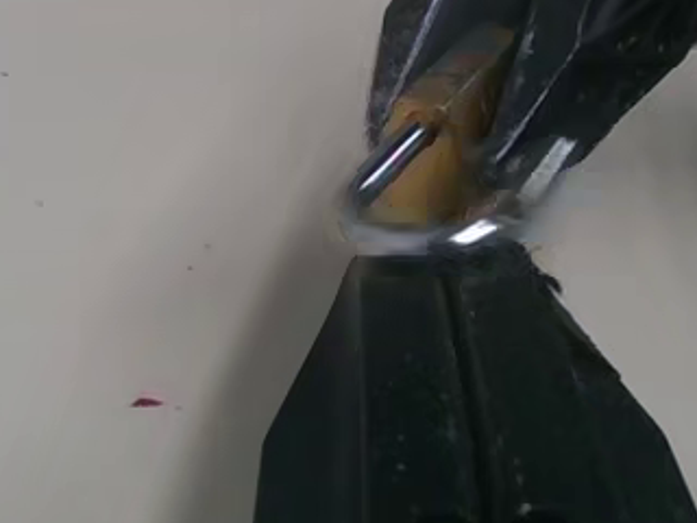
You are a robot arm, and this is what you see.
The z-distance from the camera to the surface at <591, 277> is 25.8 cm.
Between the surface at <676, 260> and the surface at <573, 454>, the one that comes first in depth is the surface at <573, 454>.
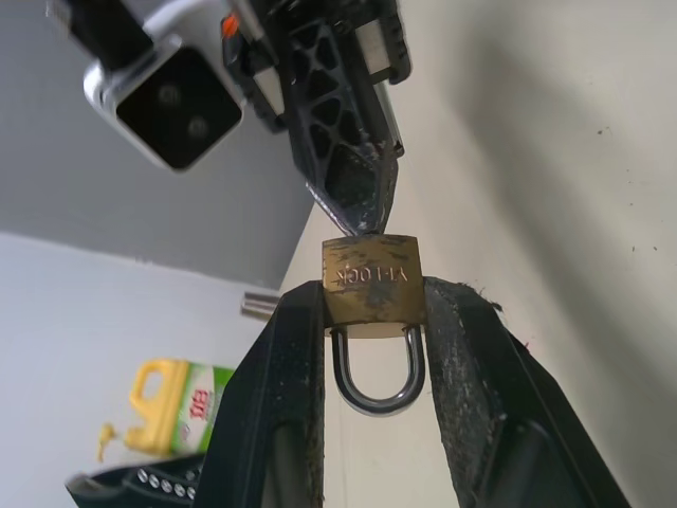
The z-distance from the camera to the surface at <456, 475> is 7.7 cm.
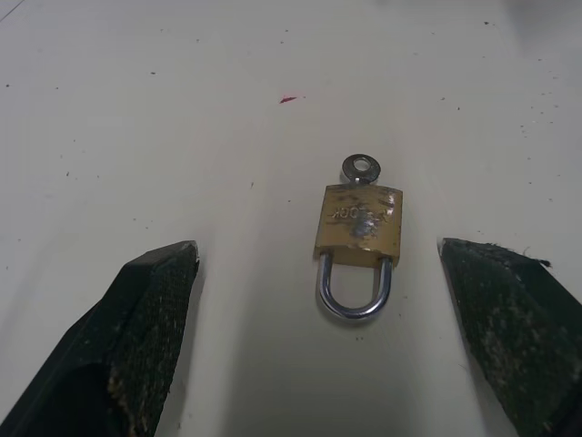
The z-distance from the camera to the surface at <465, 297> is 8.9 cm.
